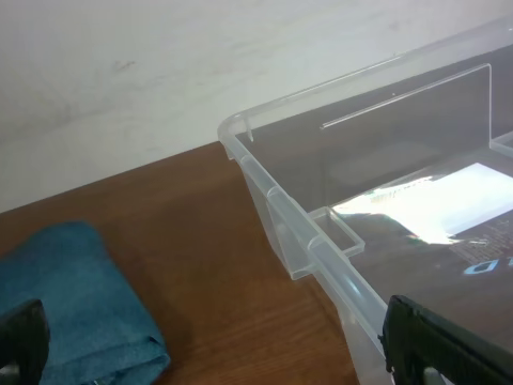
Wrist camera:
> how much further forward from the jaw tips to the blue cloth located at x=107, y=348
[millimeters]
104 millimetres
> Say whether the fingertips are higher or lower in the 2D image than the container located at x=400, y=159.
lower
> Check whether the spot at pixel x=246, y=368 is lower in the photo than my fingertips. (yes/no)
yes
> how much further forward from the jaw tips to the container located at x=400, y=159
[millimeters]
277 millimetres
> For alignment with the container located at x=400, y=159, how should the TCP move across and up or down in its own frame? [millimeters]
right 193 millimetres; down 58 millimetres
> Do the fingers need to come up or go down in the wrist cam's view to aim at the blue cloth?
down
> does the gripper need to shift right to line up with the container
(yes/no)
yes
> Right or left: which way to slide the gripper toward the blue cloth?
left
